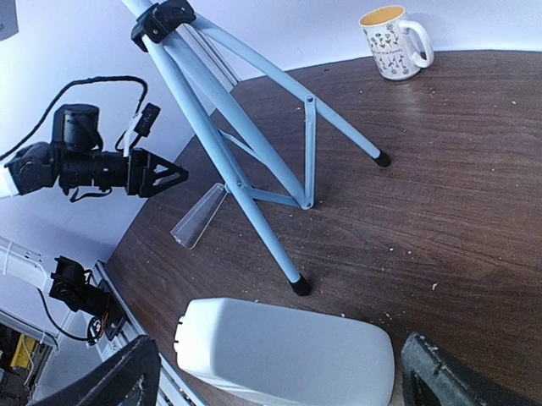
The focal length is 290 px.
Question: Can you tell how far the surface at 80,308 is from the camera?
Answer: Approx. 18.3 in

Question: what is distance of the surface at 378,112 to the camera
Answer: Approx. 17.5 in

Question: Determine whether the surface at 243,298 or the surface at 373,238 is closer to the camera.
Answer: The surface at 373,238

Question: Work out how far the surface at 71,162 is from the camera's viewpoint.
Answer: Approx. 13.3 in

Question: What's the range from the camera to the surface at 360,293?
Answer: Approx. 11.5 in

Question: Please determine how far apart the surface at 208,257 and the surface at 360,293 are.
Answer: Approx. 10.3 in

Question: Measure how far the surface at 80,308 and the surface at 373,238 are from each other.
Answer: Approx. 22.1 in

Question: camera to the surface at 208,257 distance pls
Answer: Approx. 18.0 in

